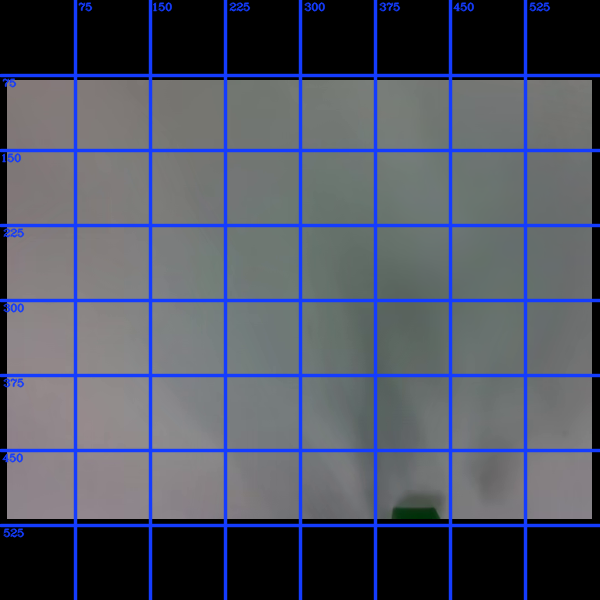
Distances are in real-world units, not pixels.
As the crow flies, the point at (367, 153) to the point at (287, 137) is 2.1 centimeters.
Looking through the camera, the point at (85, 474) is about 17.3 centimeters away.
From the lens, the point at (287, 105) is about 13.9 centimeters away.
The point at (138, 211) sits 14.4 centimeters from the camera.
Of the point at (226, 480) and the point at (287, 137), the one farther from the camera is the point at (226, 480).
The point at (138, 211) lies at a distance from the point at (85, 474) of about 8.5 centimeters.
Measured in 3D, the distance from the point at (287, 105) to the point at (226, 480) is 11.6 centimeters.
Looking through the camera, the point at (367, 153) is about 14.6 centimeters away.
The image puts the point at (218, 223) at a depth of 14.8 centimeters.
